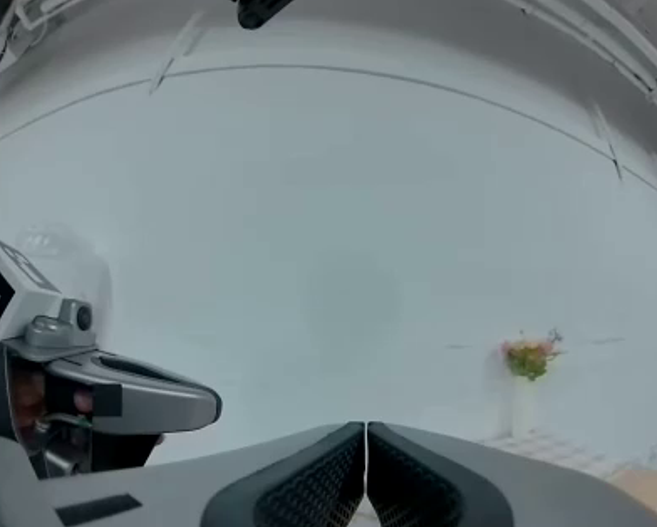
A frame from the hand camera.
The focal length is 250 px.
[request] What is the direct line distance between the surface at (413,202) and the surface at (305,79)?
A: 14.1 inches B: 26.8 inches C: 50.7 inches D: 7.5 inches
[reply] B
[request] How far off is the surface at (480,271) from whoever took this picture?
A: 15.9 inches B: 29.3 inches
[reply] B
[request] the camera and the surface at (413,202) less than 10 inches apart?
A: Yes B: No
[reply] B
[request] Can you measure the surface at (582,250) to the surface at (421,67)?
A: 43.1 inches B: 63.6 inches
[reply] A
